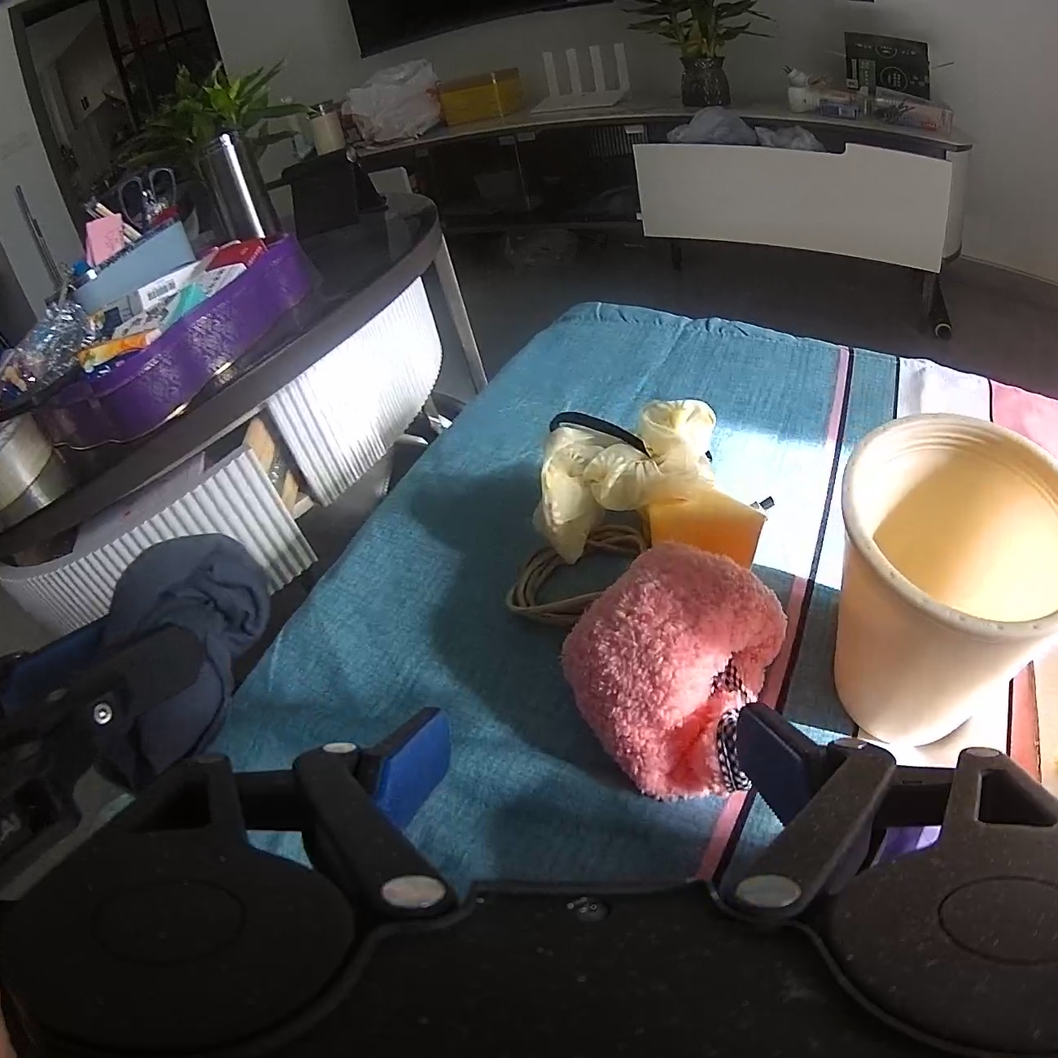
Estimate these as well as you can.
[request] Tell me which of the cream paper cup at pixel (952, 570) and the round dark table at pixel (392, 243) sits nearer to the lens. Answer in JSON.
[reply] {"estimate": "cream paper cup"}
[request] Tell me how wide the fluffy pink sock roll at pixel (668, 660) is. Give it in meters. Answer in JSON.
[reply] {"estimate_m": 0.074}
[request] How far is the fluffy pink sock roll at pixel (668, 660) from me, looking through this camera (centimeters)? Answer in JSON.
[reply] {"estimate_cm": 18.5}
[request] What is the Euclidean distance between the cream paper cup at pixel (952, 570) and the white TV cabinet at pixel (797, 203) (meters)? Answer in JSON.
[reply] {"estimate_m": 0.999}
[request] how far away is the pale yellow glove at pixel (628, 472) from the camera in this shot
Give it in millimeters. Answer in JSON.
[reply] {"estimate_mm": 247}
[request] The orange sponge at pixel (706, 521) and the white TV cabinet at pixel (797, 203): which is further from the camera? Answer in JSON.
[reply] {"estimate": "white TV cabinet"}
